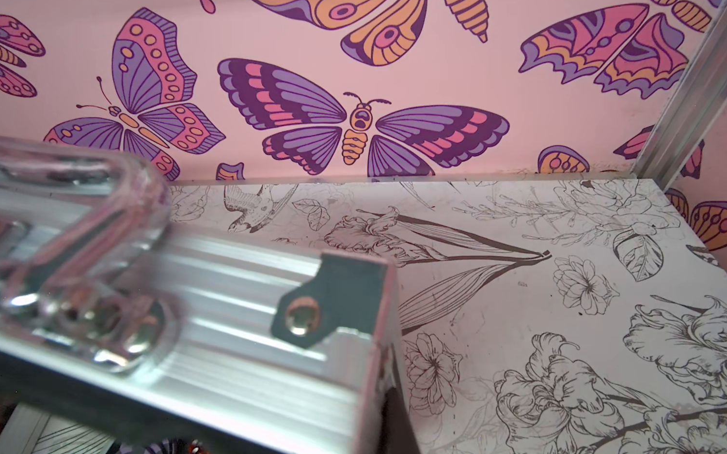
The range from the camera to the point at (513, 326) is 30.2 centimetres.
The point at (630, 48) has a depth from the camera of 36.1 centimetres.
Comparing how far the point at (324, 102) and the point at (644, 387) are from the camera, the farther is the point at (324, 102).
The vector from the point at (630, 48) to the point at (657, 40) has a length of 2.7 centimetres.
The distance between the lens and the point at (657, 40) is 35.5 centimetres.
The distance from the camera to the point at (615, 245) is 35.1 centimetres.
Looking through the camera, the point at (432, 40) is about 37.3 centimetres away.
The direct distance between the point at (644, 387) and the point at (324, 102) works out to 42.7 centimetres.
